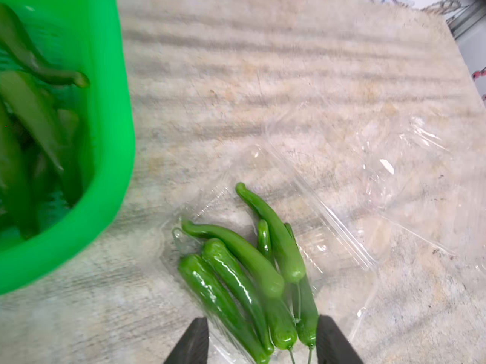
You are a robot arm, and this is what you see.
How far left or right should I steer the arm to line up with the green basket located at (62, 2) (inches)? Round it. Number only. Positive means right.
-7
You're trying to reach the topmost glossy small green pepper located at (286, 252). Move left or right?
right
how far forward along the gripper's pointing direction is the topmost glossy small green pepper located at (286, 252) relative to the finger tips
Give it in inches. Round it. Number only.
5
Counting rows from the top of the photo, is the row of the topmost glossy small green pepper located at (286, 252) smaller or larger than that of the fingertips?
smaller
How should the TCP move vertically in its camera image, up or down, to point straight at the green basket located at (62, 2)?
up
